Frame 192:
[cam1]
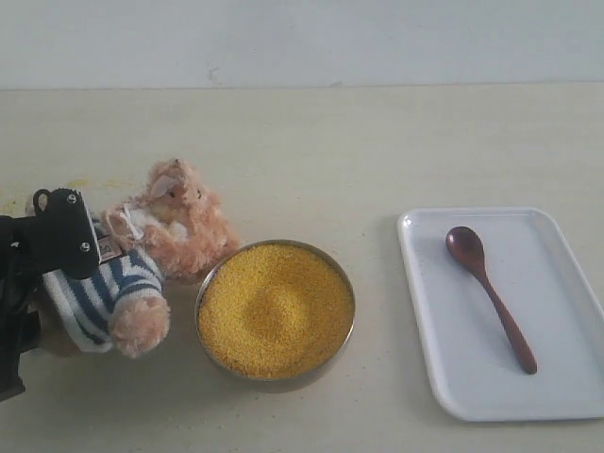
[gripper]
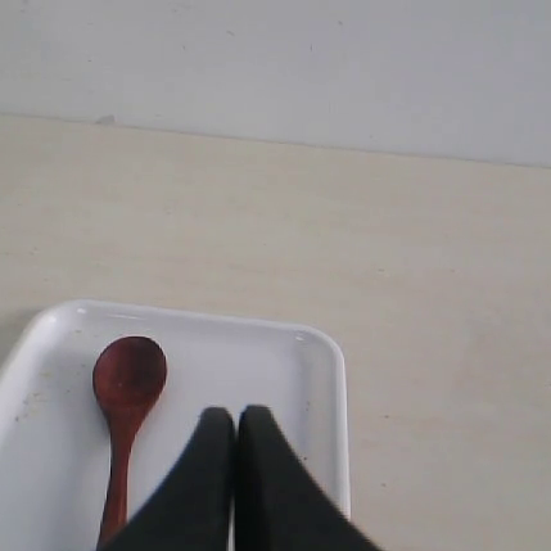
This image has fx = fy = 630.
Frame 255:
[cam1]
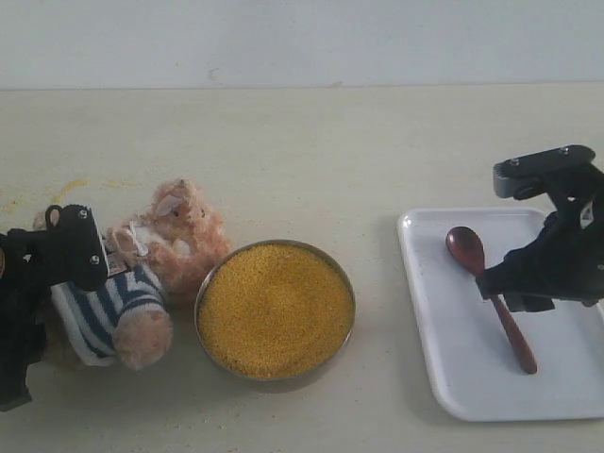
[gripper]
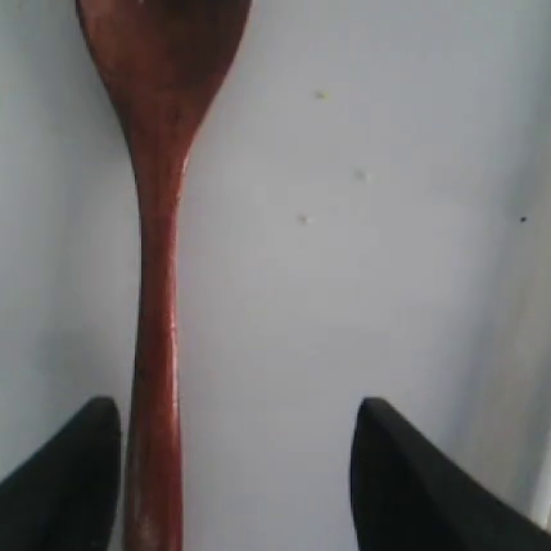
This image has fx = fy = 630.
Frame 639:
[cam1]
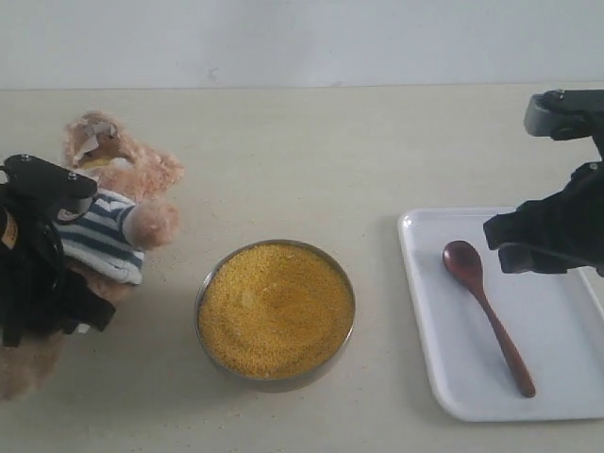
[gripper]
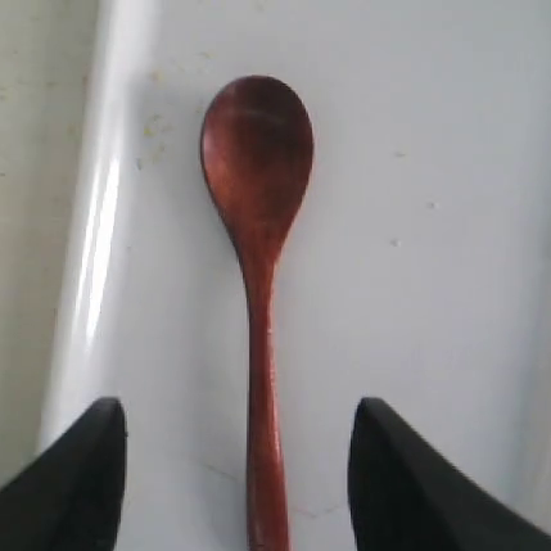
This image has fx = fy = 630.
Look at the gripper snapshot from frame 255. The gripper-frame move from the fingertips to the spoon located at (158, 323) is 2 cm left, 1 cm up and 4 cm forward.
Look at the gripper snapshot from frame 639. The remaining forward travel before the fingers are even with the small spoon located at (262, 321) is 12 cm.
